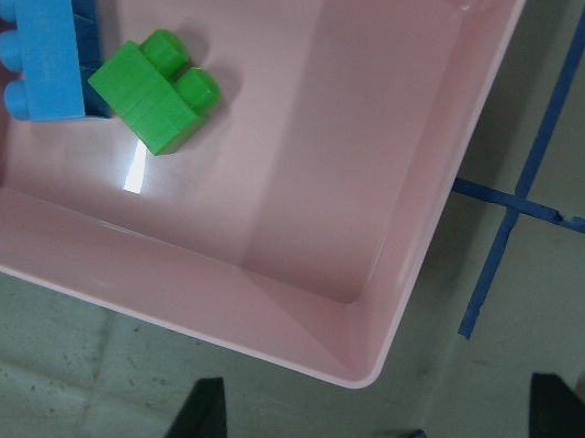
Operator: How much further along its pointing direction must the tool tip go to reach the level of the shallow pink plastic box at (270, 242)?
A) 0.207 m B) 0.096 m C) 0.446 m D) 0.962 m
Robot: A
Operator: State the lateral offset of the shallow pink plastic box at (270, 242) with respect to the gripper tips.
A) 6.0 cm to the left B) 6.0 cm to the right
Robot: A
